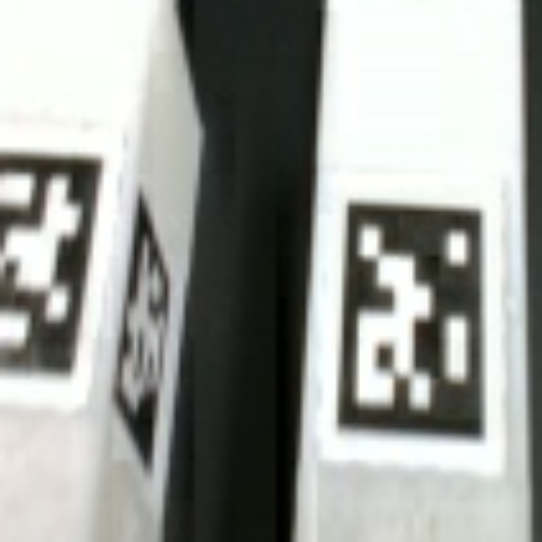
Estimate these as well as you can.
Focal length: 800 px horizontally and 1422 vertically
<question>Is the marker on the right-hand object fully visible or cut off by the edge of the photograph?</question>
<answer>Fully visible</answer>
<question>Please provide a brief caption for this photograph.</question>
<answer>Pale objects bearing black-and-white square markers</answer>
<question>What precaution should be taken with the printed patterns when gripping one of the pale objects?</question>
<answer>Avoid covering or scratching them.</answer>
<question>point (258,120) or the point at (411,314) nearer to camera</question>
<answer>The point at (411,314)</answer>
